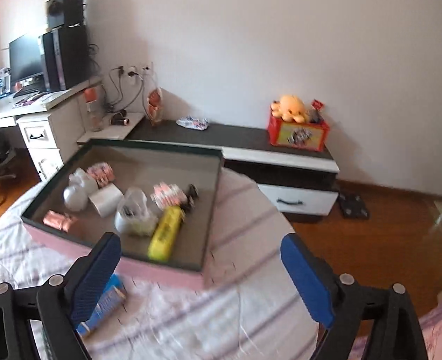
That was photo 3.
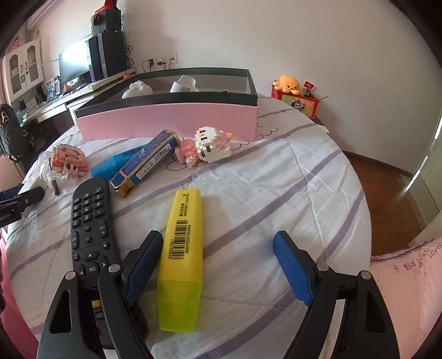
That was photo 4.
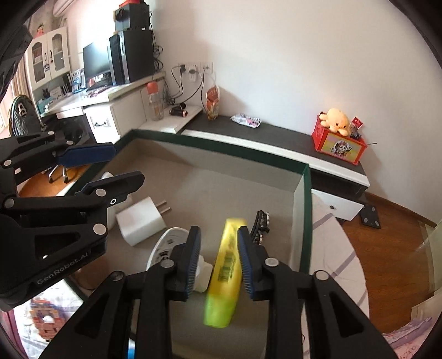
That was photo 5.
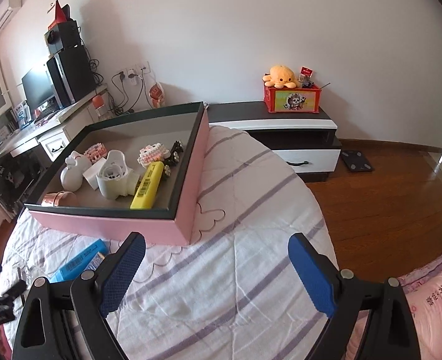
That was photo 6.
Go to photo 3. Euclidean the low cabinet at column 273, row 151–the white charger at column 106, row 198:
96.5 centimetres
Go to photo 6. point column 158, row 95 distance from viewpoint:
112.4 centimetres
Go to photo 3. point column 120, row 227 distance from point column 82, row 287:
21.2 centimetres
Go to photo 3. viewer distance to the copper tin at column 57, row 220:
23.4 centimetres
